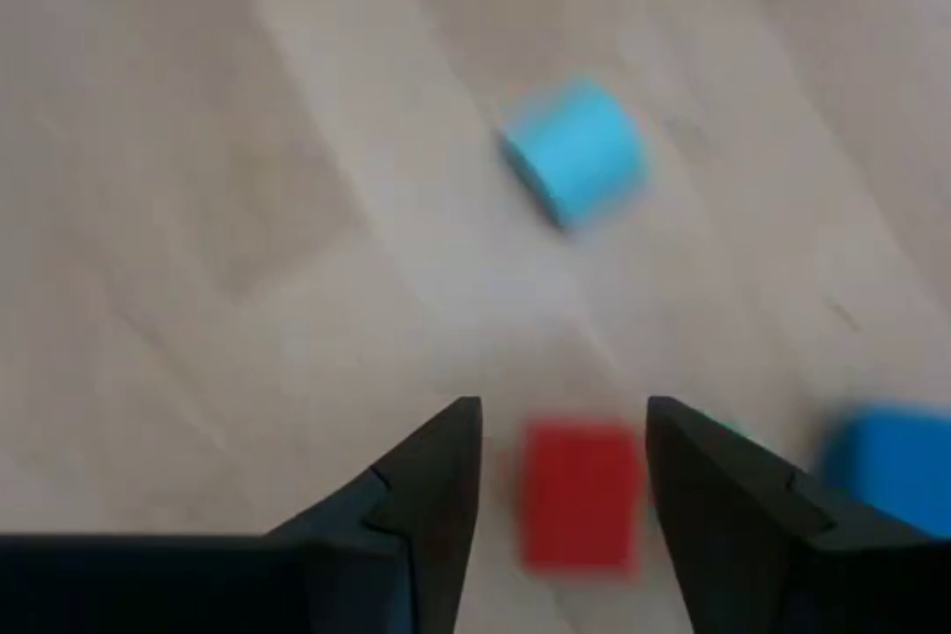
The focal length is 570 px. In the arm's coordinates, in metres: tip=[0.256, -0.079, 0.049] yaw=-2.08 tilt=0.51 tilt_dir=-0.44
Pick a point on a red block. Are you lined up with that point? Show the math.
Red block: at (583, 478)
Going straight down, the gripper lands at: (552, 413)
Gap right in the image ~ 0.007 m
Gap up in the image ~ -0.016 m
Image right, in the arm's axes = (cos(yaw), sin(yaw)) = (cos(-2.08), sin(-2.08)) = (-0.487, -0.873)
Image up, in the arm's axes = (-sin(yaw), cos(yaw)) = (0.873, -0.487)
Move = gap right * image right + gap up * image up = 0.007 * (-0.487, -0.873) + (-0.016) * (0.873, -0.487) = (-0.017, 0.002) m
Goal = tip + move = (0.256, -0.079) + (-0.017, 0.002) = (0.239, -0.077) m
Length of the move = sqrt((-0.017)**2 + 0.002**2) = 0.017 m
Lined up (within 0.02 m)? 0.017 < 0.02, so yes
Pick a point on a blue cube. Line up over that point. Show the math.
Blue cube: at (900, 457)
Going straight down, the gripper lands at: (552, 413)
Gap right in the image ~ 0.088 m
Gap up in the image ~ -0.010 m
Image right, in the arm's axes = (cos(yaw), sin(yaw)) = (cos(-2.08), sin(-2.08)) = (-0.487, -0.873)
Image up, in the arm's axes = (-sin(yaw), cos(yaw)) = (0.873, -0.487)
Move = gap right * image right + gap up * image up = 0.088 * (-0.487, -0.873) + (-0.010) * (0.873, -0.487) = (-0.052, -0.072) m
Goal = tip + move = (0.256, -0.079) + (-0.052, -0.072) = (0.204, -0.151) m
Length of the move = sqrt((-0.052)**2 + (-0.072)**2) = 0.089 m
Lined up to begin with (within 0.02 m)? 0.089 >= 0.02, so no
